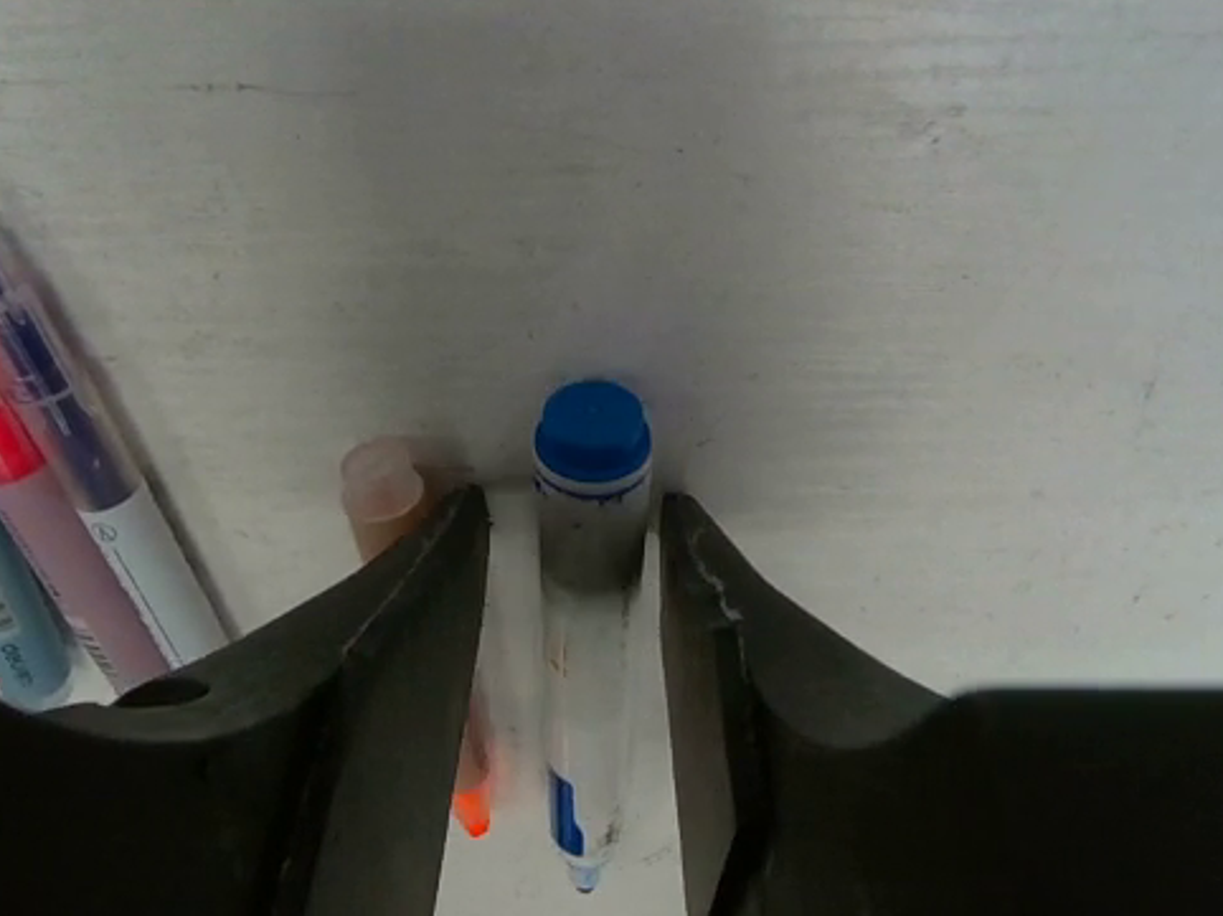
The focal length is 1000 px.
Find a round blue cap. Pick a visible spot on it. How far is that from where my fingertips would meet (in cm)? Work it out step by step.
Where the fingertips would meet: pixel (570, 519), depth ≈ 14.9 cm
Round blue cap: pixel (592, 437), depth ≈ 13.0 cm
Ahead = object depth - fingertip depth = 13.0 - 14.9 = -1.9 cm
Right of the fingertips ≈ 0.4 cm
Down from the fingertips ≈ -1.3 cm
Straight-line distance = sqrt(ahead^2 + right^2 + down^2) = sqrt((-1.9)^2 + 0.4^2 + (-1.3)^2) = 2.3 cm
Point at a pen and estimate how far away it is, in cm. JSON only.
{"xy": [44, 381], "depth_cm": 12.6}
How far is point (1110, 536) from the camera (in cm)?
15.1
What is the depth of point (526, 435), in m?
0.140
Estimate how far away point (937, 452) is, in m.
0.141
